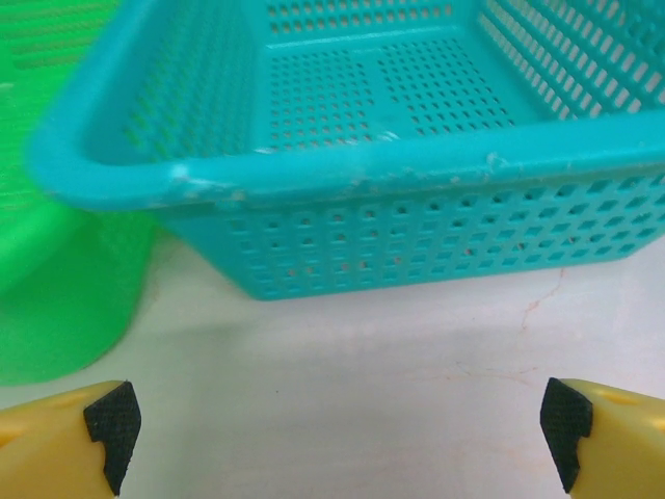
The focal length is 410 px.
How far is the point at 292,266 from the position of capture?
157 millimetres

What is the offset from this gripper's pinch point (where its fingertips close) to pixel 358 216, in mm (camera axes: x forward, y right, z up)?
(33, 6, 45)

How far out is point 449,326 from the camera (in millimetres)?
182

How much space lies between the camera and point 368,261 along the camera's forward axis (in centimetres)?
16.0

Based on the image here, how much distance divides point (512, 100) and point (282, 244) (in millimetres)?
231

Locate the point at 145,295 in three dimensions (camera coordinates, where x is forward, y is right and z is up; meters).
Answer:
(0.208, -0.096, -0.024)

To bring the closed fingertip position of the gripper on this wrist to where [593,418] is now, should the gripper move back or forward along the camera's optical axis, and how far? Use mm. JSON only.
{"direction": "back", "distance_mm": 17}

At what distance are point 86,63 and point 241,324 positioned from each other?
0.395ft

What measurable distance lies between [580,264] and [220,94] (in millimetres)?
220

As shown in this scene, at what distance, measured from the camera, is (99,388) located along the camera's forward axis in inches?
3.37

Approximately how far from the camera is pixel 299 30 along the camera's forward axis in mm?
369

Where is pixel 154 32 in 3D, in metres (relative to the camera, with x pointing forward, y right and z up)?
(0.180, -0.079, 0.096)

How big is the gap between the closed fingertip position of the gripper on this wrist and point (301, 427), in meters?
0.077

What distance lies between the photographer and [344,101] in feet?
1.008

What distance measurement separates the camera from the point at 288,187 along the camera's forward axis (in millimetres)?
94

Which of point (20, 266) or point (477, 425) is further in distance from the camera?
point (477, 425)

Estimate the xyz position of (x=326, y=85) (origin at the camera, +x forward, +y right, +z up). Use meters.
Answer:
(0.325, -0.005, 0.130)

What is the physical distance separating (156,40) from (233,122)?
7.7 centimetres

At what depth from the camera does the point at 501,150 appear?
0.311 ft

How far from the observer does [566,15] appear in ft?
0.808

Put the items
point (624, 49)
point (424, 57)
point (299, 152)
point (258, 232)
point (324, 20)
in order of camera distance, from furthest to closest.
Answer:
point (324, 20)
point (424, 57)
point (624, 49)
point (258, 232)
point (299, 152)

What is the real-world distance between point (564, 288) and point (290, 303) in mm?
129

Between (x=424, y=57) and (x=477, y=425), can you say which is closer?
(x=477, y=425)

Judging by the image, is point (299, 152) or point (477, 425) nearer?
point (299, 152)

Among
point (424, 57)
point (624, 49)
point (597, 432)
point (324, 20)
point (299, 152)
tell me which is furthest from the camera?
point (324, 20)

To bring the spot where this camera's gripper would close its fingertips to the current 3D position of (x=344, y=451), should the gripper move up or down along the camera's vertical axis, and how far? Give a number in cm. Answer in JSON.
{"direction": "down", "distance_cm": 4.1}

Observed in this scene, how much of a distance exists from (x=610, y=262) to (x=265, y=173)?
183 mm
